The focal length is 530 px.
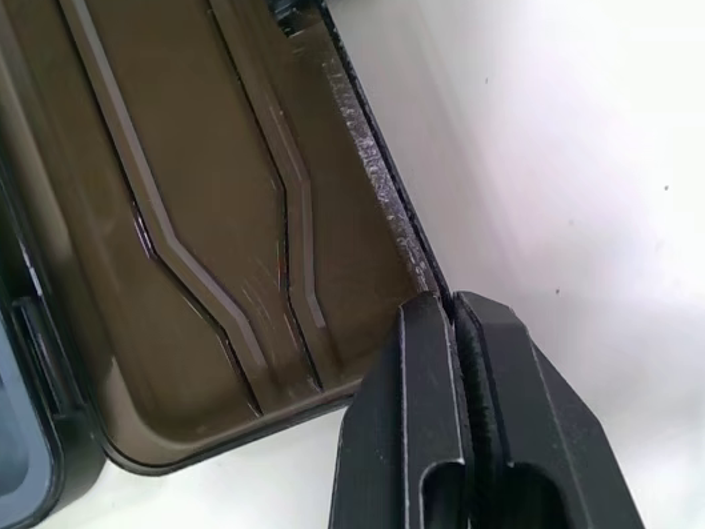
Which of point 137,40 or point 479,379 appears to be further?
point 137,40

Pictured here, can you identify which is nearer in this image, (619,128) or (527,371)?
(527,371)

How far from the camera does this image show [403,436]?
62 mm

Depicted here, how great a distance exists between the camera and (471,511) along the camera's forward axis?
0.062 metres

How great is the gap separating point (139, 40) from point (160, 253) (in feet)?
0.151

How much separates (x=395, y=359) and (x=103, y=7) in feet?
0.326

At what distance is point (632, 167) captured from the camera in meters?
0.107

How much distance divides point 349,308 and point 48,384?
5.9 cm

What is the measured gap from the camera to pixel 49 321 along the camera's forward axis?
0.339 ft

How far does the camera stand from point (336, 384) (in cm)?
10.1

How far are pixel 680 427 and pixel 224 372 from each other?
0.297ft

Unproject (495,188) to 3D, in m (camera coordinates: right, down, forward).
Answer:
(0.030, -0.016, 0.111)

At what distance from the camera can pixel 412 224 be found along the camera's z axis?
0.100 meters

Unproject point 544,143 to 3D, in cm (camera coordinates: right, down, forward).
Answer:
(4.1, -2.6, 11.0)

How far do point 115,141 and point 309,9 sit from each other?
0.049m

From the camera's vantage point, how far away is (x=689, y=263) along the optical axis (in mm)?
103

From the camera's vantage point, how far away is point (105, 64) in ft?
0.371

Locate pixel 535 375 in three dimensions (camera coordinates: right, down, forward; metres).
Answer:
(0.024, 0.015, 0.069)

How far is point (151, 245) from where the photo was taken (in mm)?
109

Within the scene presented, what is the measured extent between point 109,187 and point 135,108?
17 mm
